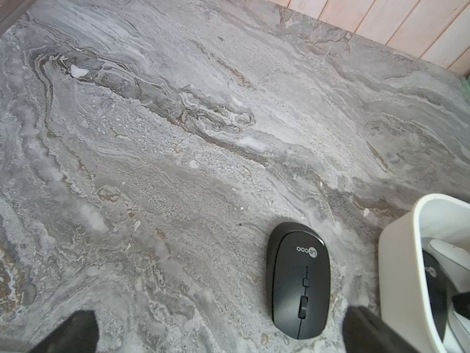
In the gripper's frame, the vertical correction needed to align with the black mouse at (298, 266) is 3.6 in down.
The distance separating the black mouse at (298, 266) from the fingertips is 6.3 in.
